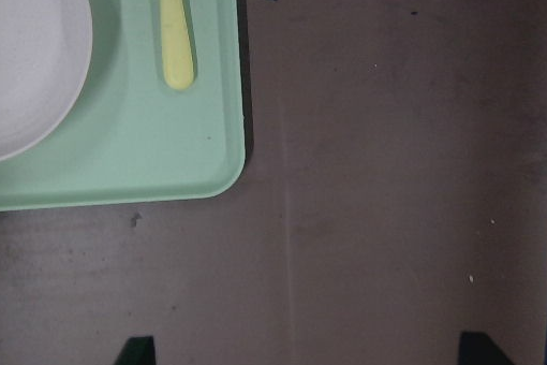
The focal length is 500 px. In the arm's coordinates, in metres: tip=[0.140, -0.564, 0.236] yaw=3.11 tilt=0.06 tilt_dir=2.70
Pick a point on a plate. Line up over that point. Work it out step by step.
Plate: at (25, 0)
Where the gripper would land: (265, 197)
Gap right in the picture: about -0.169 m
Gap up in the picture: about 0.153 m
Picture right, in the arm's axes = (cos(yaw), sin(yaw)) = (cos(3.11), sin(3.11)) = (-1.000, 0.032)
Picture up, in the arm's axes = (-sin(yaw), cos(yaw)) = (-0.032, -1.000)
Move = gap right * picture right + gap up * picture up = -0.169 * (-1.000, 0.032) + 0.153 * (-0.032, -1.000) = (0.164, -0.158) m
Target = tip + move = (0.140, -0.564) + (0.164, -0.158) = (0.304, -0.722) m
Length of the move = sqrt(0.164^2 + (-0.158)^2) = 0.228 m
Lined up already (within 0.02 m)? 0.228 >= 0.02, so no
